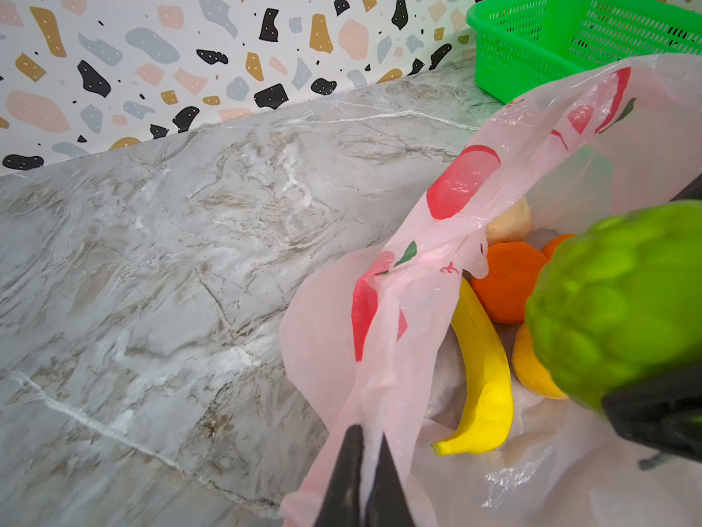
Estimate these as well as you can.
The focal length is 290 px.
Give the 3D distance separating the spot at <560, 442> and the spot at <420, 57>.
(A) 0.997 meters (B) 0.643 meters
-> B
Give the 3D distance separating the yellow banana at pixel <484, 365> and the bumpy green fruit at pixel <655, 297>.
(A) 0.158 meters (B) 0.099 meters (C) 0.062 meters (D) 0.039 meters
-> A
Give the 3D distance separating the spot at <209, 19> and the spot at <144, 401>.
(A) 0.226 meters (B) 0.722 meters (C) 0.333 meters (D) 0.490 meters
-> D
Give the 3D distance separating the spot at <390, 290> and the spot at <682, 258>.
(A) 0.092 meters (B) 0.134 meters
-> A
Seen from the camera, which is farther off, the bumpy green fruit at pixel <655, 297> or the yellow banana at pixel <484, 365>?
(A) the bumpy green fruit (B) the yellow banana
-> B
